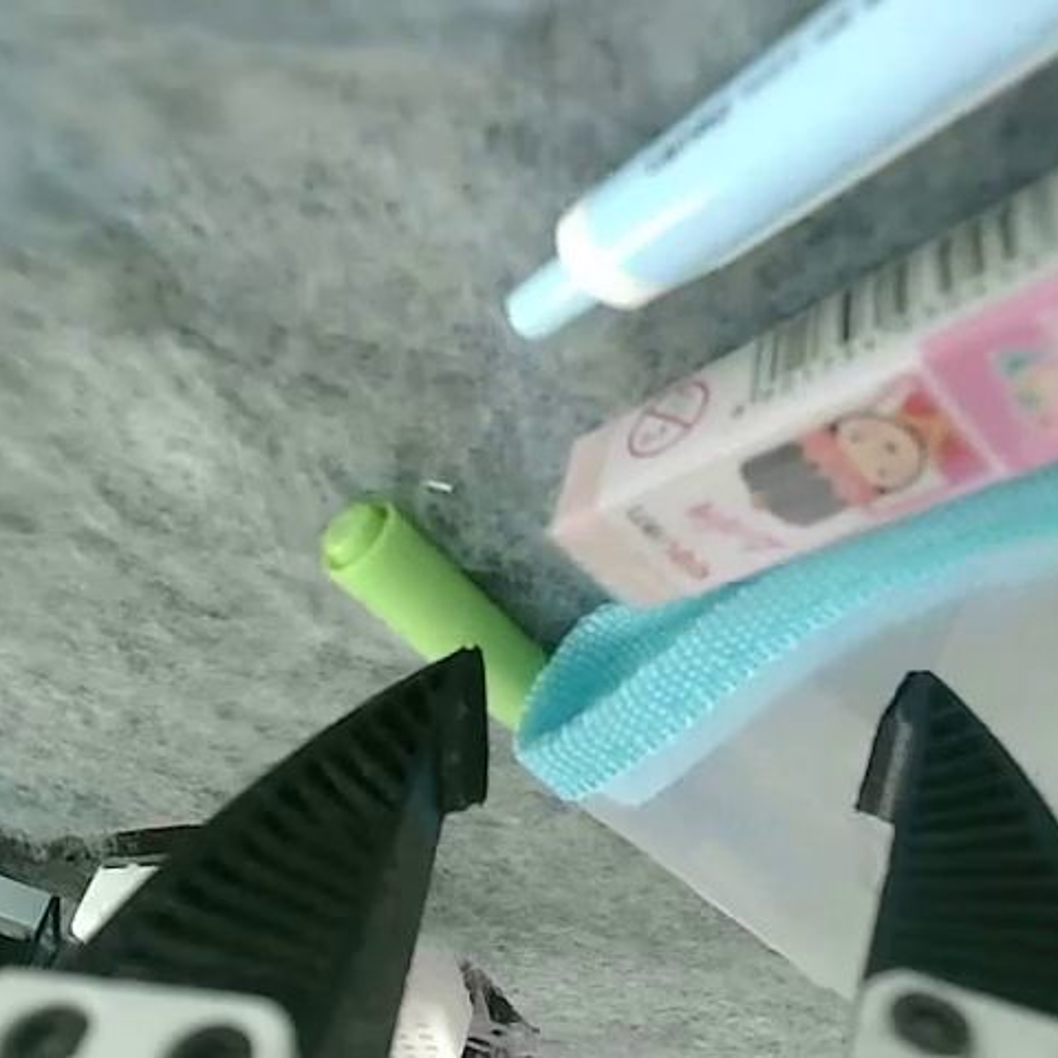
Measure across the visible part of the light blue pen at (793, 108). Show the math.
Physical size ≈ 1.2 cm
Edge pixels: (761, 55), (843, 188)
Size in the image = √((843 - 761)² + (188 - 55)²) = 156 px
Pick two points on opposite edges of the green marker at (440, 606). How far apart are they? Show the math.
Physical size ≈ 3.5 cm
Edge pixels: (334, 516), (533, 686)
Size in the image = √((533 - 334)² + (686 - 516)²) = 262 px
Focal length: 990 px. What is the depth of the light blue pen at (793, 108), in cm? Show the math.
Depth = focal length × physical size / size in the image = 990 × 1.2 / 156 = 7.6 cm
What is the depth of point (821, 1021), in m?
0.23
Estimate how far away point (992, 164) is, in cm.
7.6
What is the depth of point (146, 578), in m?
0.14
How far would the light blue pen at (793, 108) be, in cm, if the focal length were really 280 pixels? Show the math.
Depth = focal length × physical size / size in the image = 280 × 1.2 / 156 = 2.2 cm
